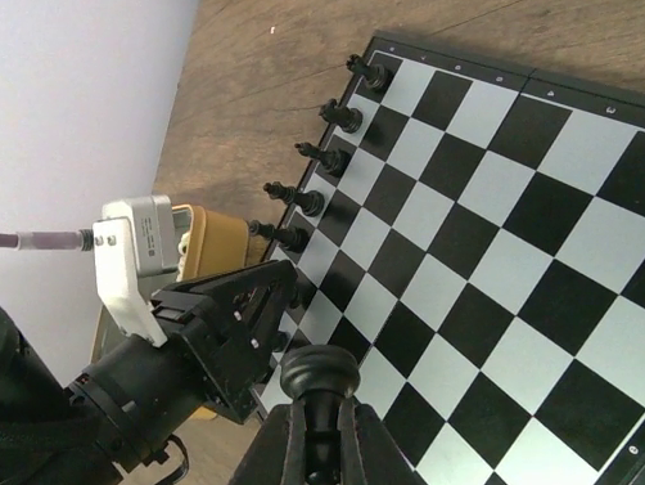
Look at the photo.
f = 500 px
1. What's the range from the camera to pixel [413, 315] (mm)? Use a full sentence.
Pixel [413, 315] has a depth from the camera of 278 mm.
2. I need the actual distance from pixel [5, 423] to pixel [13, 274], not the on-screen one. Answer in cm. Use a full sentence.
distance from pixel [5, 423] to pixel [13, 274] is roughly 50.3 cm
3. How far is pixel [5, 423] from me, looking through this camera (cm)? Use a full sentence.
The estimated depth of pixel [5, 423] from the camera is 18.5 cm.
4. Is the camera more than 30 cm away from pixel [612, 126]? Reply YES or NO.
NO
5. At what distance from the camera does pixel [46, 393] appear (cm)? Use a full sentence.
From the viewpoint of this photo, pixel [46, 393] is 20.4 cm away.
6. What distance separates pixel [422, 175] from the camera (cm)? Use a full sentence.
Pixel [422, 175] lies at roughly 29.7 cm from the camera.
